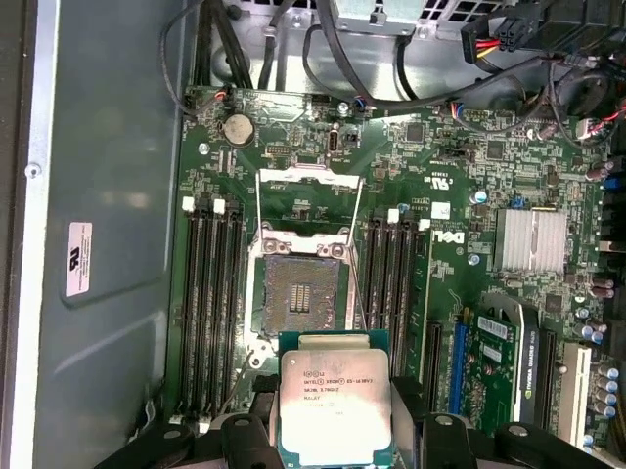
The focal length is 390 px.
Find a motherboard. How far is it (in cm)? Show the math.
Pixel: (331, 214)
Opposite edges: (174, 253), (599, 278)
Apparent span = sqrt((599 - 174)^2 + (278 - 253)^2) = 426 px
Physical span ≈ 30.3 cm
Distance = focal length * physical span / apparent span = 390 * 30.3 / 426 = 27.7 cm
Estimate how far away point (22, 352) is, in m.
0.121
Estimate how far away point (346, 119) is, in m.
0.271
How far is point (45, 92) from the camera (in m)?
0.121
